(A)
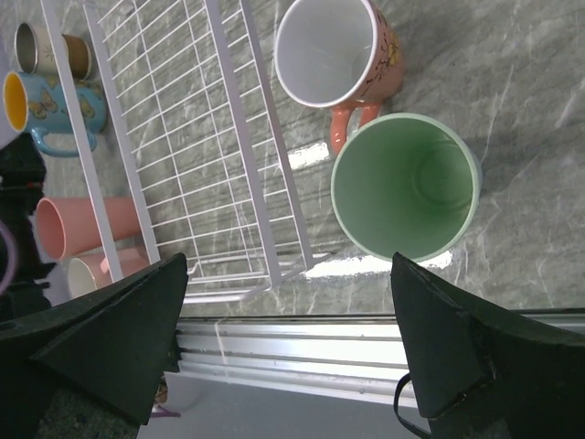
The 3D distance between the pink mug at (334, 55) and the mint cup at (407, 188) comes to 134 mm.
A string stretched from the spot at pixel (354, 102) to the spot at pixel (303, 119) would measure 133 mm.
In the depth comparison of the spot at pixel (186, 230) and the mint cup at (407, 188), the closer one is the mint cup at (407, 188).
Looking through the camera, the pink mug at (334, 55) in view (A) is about 315 mm away.
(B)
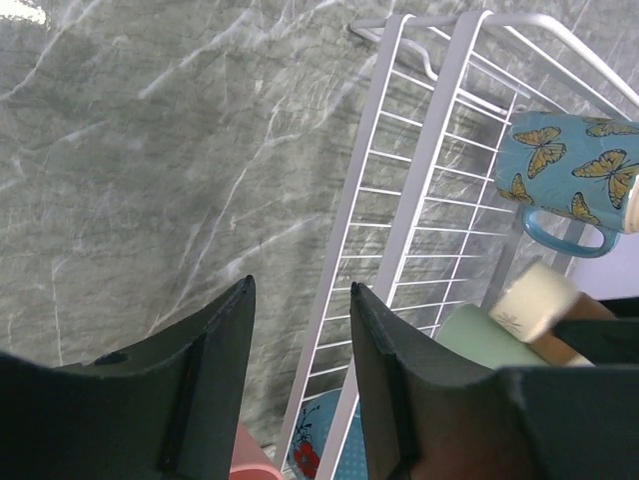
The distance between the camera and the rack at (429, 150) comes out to 208 mm.
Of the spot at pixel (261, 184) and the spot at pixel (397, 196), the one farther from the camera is the spot at pixel (397, 196).
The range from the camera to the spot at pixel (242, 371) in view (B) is 126 mm.
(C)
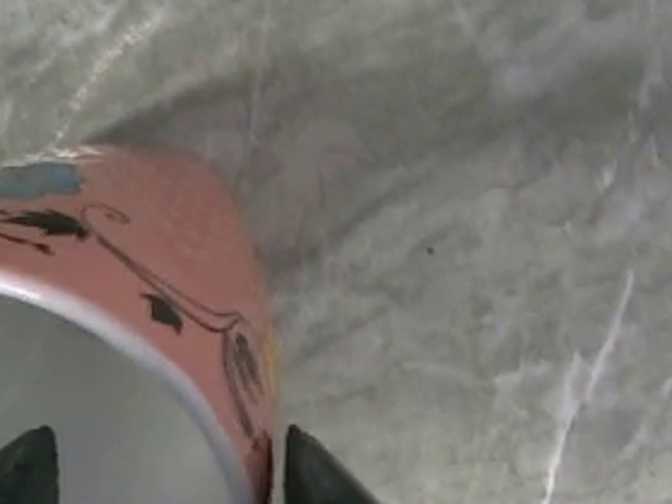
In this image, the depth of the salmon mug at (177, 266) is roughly 137 mm.
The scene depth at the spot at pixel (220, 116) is 208 mm.
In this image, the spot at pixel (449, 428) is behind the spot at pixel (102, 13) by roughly 34 mm.
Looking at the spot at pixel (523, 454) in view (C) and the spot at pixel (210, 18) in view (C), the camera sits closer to the spot at pixel (210, 18) in view (C).
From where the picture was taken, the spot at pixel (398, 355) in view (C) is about 229 mm away.
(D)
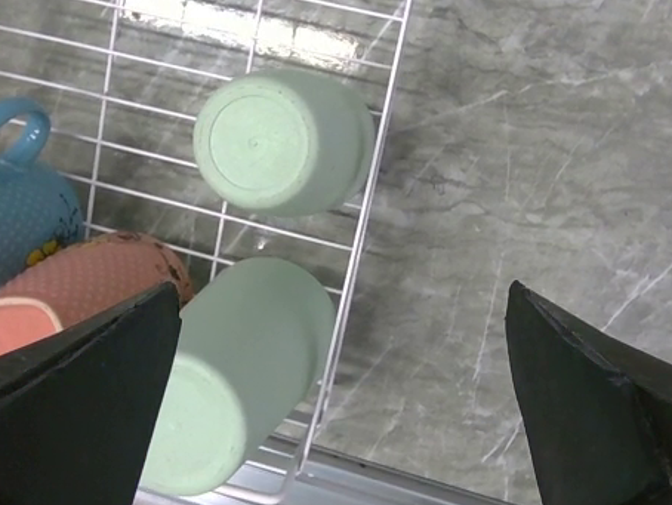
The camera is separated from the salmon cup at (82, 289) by 278 mm.
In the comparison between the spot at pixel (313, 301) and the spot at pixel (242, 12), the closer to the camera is the spot at pixel (313, 301).
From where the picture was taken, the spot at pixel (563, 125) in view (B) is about 339 mm away.
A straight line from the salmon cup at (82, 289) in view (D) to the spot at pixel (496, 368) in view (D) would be 257 mm long.
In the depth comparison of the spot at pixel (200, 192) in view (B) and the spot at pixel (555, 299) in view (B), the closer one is the spot at pixel (200, 192) in view (B).
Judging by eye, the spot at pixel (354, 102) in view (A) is 258 mm from the camera.
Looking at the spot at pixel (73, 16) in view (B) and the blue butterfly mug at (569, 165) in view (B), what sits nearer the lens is the spot at pixel (73, 16) in view (B).
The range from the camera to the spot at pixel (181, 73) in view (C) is 205 mm.
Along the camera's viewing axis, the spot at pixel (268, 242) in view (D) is 393 mm out.
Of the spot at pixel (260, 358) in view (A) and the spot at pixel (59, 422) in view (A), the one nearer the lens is the spot at pixel (59, 422) in view (A).
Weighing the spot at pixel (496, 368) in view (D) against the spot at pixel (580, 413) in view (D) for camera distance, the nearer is the spot at pixel (580, 413) in view (D).
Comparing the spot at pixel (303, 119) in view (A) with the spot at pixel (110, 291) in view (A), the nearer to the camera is the spot at pixel (110, 291) in view (A).
